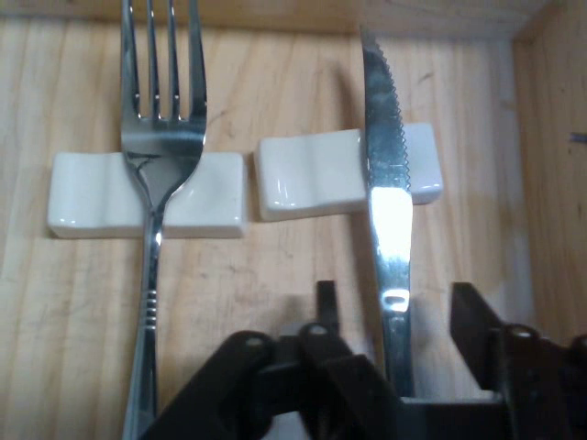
distance the fork @ (160, 137) and the steel knife @ (384, 183)
~9.1cm
Tell me the distance from the camera to point (338, 115).
~25.1cm
camera to point (436, 15) distance pls
~24.8cm
Camera-to-fork @ (160, 137) range?
~21.9cm
